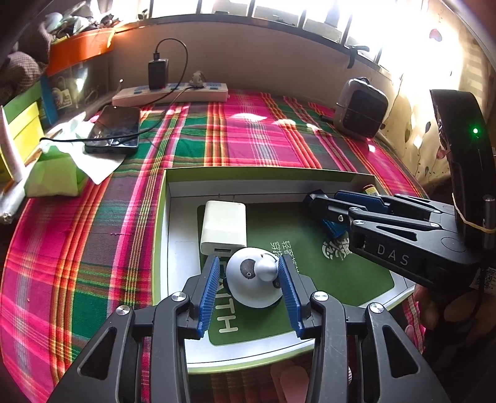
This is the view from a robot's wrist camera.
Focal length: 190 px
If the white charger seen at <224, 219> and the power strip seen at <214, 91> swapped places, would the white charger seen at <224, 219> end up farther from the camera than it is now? Yes.
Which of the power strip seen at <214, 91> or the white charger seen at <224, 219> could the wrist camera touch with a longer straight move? The power strip.
